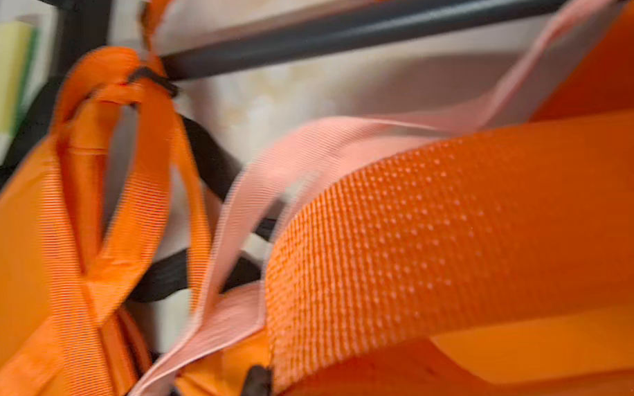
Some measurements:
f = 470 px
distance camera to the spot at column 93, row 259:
0.271 m
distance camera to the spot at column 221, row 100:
0.303 m
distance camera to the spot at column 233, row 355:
0.239 m
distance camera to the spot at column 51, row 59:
0.364 m
